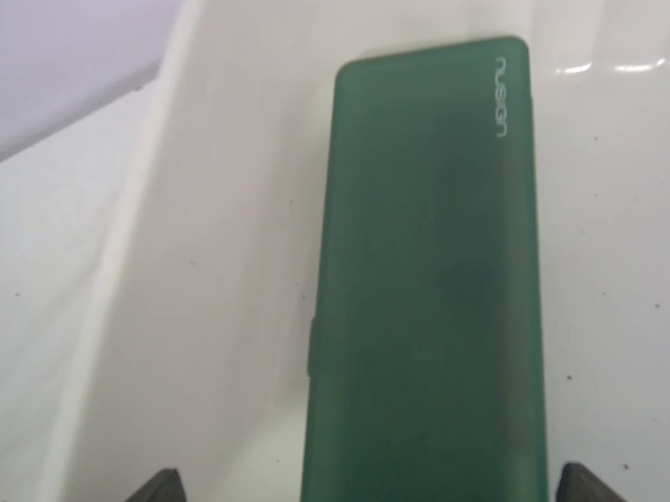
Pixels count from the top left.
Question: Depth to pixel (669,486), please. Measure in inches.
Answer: Close to 4.0 inches.

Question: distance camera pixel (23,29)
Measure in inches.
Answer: 8.9 inches.

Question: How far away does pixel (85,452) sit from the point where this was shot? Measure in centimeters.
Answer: Its depth is about 9.3 centimeters.

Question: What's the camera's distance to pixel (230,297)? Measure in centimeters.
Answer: It's roughly 13.1 centimeters from the lens.

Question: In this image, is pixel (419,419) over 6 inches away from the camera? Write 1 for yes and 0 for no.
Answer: 0

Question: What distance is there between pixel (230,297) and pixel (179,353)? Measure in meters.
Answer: Close to 0.024 meters.

